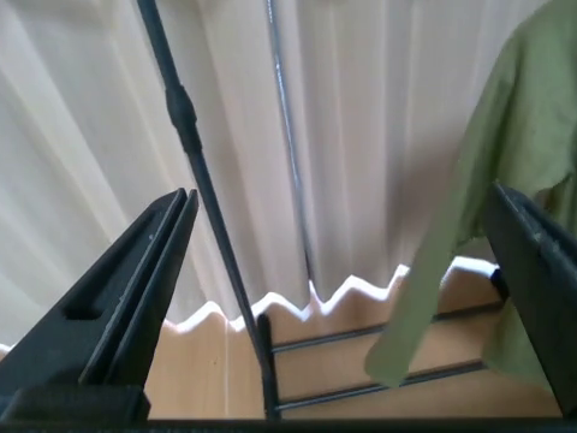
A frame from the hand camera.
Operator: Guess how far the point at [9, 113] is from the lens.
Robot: Around 30.4 inches
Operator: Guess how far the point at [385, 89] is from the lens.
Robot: Around 31.4 inches
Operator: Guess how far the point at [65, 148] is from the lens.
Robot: Around 32.4 inches
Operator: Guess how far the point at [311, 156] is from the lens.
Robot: Around 33.5 inches
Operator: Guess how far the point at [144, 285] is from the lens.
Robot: Around 5.0 inches
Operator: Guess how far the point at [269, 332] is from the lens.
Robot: Around 47.6 inches
